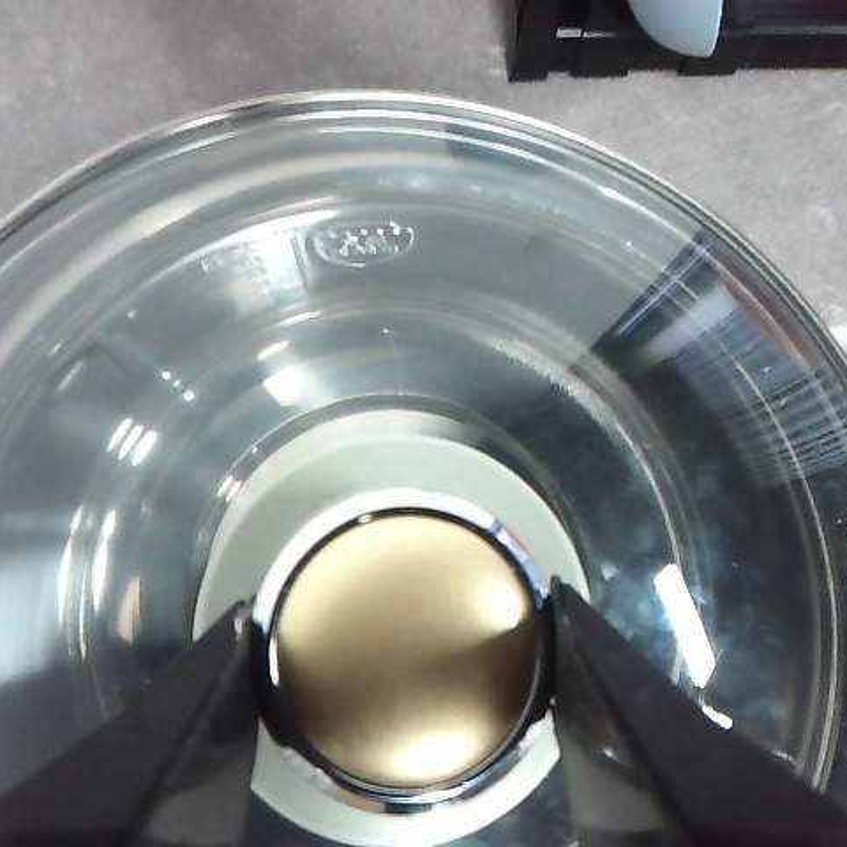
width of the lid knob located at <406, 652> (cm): 4
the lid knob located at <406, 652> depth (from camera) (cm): 11
